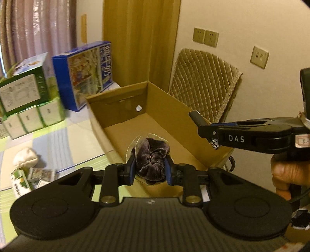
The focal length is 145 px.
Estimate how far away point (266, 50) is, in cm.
44.5
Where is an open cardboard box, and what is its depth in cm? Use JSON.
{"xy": [168, 105], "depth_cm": 41.8}
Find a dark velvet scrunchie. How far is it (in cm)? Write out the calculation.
Location: (152, 155)
Edge pixels: (147, 182), (154, 138)
Span in pixels = sqrt((154 - 147)**2 + (182 - 138)**2) = 45 px
Real span ~ 4.7 cm
Distance from the camera = focal length * real span / span in pixels = 145 * 4.7 / 45 = 15.1 cm
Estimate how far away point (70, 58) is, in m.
0.390
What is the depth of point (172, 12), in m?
0.702
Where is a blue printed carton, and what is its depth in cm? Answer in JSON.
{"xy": [87, 74], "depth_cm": 50.3}
